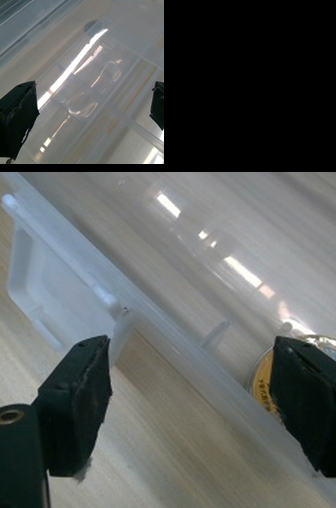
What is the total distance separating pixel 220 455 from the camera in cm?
18.1

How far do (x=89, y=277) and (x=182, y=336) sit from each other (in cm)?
10.6

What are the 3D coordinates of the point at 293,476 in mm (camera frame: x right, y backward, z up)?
(73, -178, -80)

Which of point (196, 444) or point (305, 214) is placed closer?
point (196, 444)

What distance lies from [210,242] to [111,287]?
0.439 ft

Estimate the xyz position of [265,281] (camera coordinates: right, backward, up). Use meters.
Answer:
(0.066, -0.207, 0.039)

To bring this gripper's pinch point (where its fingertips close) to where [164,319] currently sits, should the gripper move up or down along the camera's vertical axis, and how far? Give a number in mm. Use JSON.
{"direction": "up", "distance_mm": 20}

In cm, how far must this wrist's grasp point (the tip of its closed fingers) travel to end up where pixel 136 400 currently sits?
8.8

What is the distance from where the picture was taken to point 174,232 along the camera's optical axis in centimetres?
21.8

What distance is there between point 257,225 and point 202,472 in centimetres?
17.0

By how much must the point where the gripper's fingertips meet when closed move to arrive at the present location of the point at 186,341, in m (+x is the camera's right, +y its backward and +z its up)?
(0.005, -0.086, 0.005)

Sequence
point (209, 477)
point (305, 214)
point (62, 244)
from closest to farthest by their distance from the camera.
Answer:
1. point (62, 244)
2. point (209, 477)
3. point (305, 214)

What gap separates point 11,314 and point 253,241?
0.575 ft

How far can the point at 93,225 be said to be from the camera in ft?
0.725

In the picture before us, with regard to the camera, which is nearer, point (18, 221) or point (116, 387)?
point (18, 221)

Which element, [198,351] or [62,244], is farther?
[198,351]

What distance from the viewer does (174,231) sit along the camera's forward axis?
218 millimetres

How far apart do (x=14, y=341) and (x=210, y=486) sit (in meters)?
0.154

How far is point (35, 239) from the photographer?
10.6 cm

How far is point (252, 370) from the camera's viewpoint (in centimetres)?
19.3

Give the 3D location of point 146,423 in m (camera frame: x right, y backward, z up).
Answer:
(-0.013, -0.187, -0.051)

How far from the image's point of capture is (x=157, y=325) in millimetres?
201

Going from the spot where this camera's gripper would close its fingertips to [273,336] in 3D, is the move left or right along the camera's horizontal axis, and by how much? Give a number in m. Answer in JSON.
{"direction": "right", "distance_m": 0.061}

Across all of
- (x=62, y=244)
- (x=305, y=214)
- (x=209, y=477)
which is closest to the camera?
(x=62, y=244)

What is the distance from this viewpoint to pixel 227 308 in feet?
0.666

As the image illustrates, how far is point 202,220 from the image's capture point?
0.220m

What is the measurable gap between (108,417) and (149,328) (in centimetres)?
6.2
